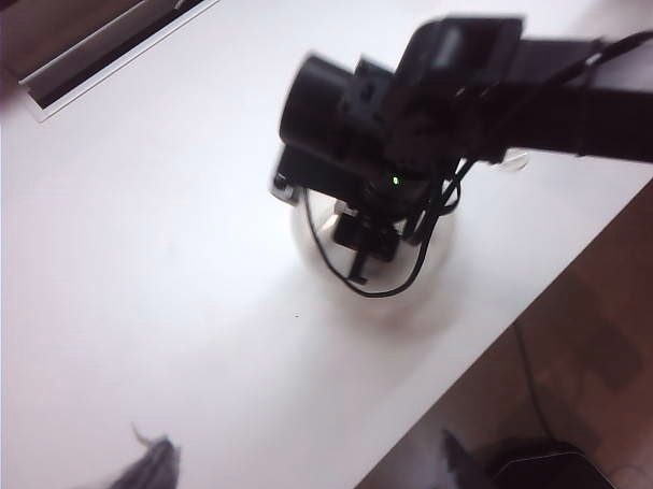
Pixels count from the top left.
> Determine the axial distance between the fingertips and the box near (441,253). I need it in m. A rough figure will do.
0.40 m more.
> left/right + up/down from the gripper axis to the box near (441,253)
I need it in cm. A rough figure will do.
It's 10 cm to the right and 17 cm down.
